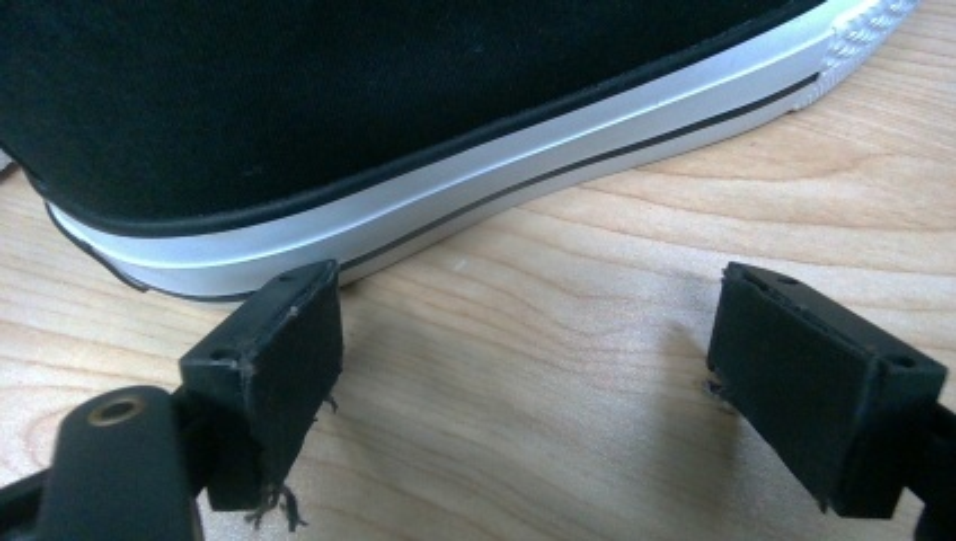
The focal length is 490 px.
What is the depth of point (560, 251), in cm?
11.4
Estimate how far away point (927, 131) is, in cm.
13.1
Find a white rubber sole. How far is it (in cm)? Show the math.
Position in the image: (772, 75)
Edges: (112, 267), (851, 71)
Span in the image = √((851 − 112)² + (267 − 71)²) = 765 px
Physical span ≈ 17.3 cm
Distance from the camera = focal length × physical span / span in the image = 490 × 17.3 / 765 = 11.1 cm
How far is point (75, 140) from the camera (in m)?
0.07
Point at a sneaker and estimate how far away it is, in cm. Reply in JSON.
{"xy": [244, 140], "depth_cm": 7.4}
